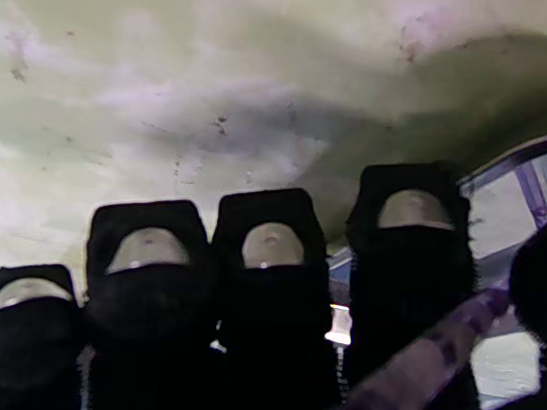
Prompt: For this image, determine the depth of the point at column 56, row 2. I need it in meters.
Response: roughly 0.106m

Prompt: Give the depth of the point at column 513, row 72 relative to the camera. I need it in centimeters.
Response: roughly 11.2cm

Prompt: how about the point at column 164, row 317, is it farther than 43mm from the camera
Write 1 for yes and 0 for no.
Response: 1

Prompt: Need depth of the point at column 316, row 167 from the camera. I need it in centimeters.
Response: roughly 15.7cm

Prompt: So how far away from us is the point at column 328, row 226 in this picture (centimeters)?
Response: roughly 19.4cm

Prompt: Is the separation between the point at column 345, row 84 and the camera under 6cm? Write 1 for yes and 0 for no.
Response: 0

